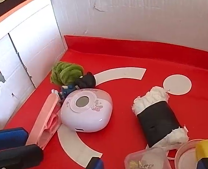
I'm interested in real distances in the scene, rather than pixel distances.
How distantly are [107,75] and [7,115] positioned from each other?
14.2 cm

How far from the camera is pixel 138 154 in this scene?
13.6cm

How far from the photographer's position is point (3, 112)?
0.699 ft

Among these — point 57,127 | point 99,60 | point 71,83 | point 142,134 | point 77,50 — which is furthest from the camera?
point 77,50

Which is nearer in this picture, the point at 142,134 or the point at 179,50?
the point at 142,134

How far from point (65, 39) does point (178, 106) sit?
7.79 inches

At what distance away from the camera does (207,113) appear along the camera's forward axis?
0.161 metres

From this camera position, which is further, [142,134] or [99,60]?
[99,60]

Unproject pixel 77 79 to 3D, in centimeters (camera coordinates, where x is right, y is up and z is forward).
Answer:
(-3.0, 0.6, 21.1)

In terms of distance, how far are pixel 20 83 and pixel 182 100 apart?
0.205 meters

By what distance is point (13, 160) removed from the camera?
123 mm

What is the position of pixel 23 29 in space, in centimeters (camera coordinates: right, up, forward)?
(-10.7, 7.3, 21.9)

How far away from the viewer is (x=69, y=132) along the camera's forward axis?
18.4 cm

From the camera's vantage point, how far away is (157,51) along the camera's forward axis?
0.224m

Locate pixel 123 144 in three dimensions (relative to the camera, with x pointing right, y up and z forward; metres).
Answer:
(0.016, -0.054, 0.161)

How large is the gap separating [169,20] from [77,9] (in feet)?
0.408

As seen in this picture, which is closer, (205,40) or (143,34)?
(205,40)

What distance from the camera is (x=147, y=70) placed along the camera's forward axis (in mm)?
226

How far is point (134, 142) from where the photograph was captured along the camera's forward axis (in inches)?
6.29

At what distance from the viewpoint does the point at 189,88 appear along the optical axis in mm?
189

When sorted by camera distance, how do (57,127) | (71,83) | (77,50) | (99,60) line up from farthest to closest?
(77,50), (99,60), (71,83), (57,127)

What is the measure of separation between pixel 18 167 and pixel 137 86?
150 mm

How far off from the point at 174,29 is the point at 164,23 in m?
0.013
